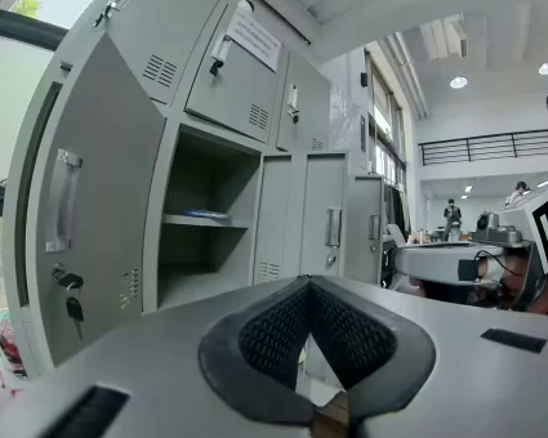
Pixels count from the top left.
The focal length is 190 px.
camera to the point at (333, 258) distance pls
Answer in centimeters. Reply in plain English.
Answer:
The depth of the point at (333, 258) is 47.1 centimeters.
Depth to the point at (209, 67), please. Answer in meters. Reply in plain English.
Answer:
The range from the camera to the point at (209, 67) is 0.407 meters.
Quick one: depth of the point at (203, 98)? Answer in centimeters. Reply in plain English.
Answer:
In camera coordinates, the point at (203, 98) has a depth of 41.3 centimeters.
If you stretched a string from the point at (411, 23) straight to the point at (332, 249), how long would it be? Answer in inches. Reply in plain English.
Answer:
The point at (411, 23) and the point at (332, 249) sit about 74.0 inches from each other.
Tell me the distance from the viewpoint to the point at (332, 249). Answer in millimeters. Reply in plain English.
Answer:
Looking through the camera, the point at (332, 249) is about 475 millimeters away.
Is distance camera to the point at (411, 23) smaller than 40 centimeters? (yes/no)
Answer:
no
